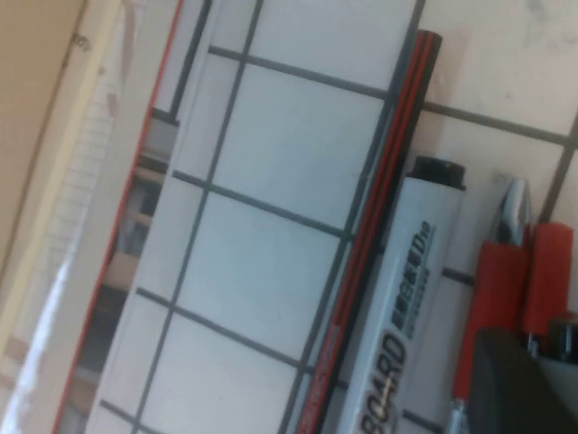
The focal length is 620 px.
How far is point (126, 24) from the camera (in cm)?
18.7
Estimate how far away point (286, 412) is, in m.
0.18
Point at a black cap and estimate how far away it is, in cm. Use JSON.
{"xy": [429, 169], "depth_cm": 15.6}
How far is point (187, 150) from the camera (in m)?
0.20
